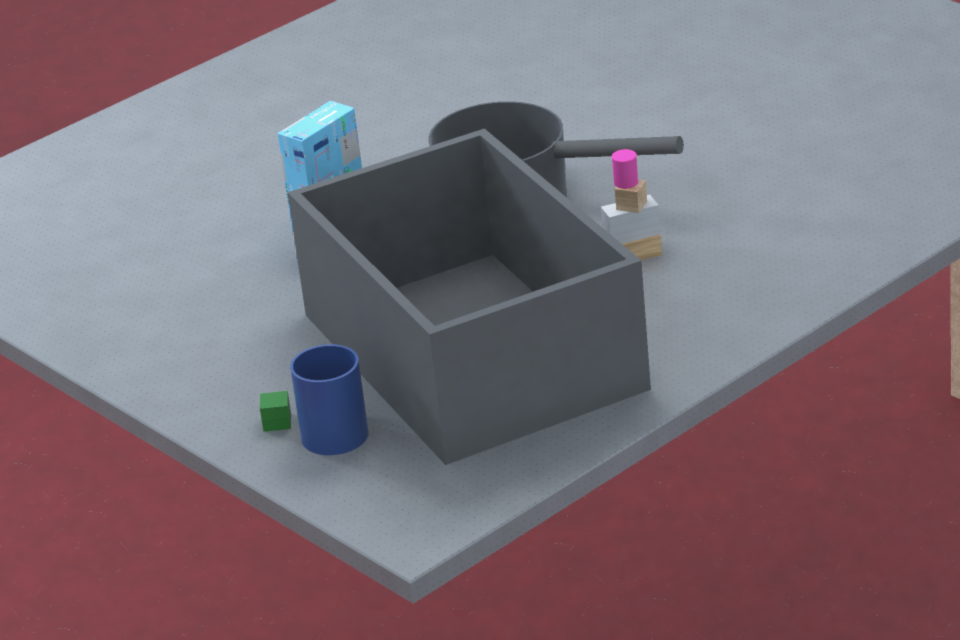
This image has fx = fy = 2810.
Prompt: How far from the mug @ (x=329, y=399) is the cylinder @ (x=625, y=169)?
Response: About 0.51 metres, straight-line.

Prompt: I want to know how far the cube @ (x=275, y=411) is from the camera.
Response: The cube @ (x=275, y=411) sits about 3.16 metres away.

Prompt: Give me the depth of the cylinder @ (x=625, y=169).
Response: 3.36 metres, roughly.

Prompt: Which is at less depth: the point at (x=574, y=335) or the point at (x=125, y=0)?
Response: the point at (x=574, y=335)

Prompt: Based on this photo, what's the distance between the point at (x=342, y=307) and the cube @ (x=275, y=411)?
Response: Best guess: 0.16 metres.

Prompt: Is the mug @ (x=329, y=399) more distant from the camera than 1 metre?
Response: yes

